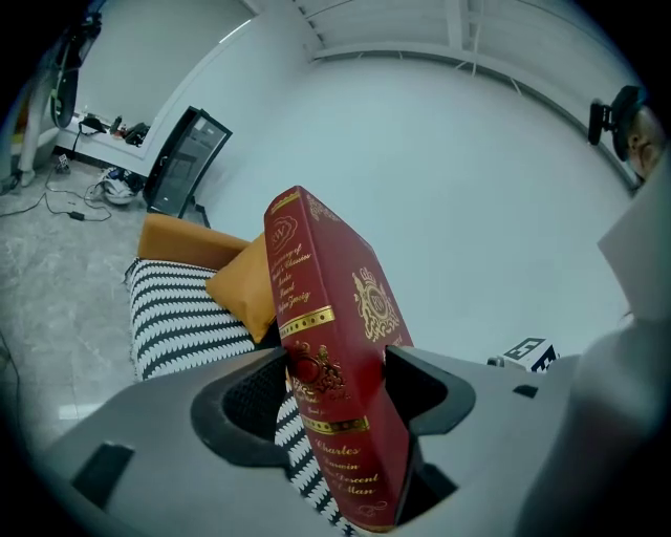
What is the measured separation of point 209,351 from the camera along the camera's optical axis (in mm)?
384

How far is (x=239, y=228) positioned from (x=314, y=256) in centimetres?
133.7

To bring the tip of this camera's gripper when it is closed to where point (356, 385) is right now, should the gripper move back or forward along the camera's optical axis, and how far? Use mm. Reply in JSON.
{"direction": "back", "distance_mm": 22}

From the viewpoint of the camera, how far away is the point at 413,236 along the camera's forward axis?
0.632 meters

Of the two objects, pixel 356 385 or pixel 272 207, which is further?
pixel 272 207

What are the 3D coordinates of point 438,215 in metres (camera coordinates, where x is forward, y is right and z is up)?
(0.591, 0.438, 0.235)

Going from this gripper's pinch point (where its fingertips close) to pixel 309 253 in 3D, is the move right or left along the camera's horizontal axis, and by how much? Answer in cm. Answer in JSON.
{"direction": "left", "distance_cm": 2.7}

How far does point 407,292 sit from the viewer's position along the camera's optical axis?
0.621 meters

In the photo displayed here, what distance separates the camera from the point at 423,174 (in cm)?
63.0

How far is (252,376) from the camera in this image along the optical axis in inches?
2.72

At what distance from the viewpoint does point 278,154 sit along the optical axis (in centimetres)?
107.9

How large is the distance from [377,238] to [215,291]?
720 millimetres

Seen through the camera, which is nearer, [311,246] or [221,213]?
[311,246]

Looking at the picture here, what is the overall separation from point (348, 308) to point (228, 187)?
6.298 ft

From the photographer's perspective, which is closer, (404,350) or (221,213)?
(404,350)

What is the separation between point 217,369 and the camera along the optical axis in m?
0.063

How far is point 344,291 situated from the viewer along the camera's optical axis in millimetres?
115

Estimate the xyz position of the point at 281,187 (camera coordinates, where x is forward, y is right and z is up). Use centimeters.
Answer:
(100.1, -38.1, 58.1)

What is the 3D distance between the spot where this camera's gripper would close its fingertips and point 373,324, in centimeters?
2.8

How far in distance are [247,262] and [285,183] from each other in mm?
700

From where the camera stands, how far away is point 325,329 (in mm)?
99

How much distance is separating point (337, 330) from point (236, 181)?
180.4 cm

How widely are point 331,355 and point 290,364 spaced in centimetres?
3.3

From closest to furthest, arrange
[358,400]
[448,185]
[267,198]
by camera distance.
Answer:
[358,400]
[448,185]
[267,198]

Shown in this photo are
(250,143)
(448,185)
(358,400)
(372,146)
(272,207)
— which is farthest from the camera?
(250,143)

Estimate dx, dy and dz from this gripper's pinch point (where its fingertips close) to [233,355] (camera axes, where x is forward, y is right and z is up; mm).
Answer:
(331, -353, -231)

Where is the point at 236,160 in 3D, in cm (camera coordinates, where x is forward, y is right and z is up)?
(138.3, -110.6, 121.6)
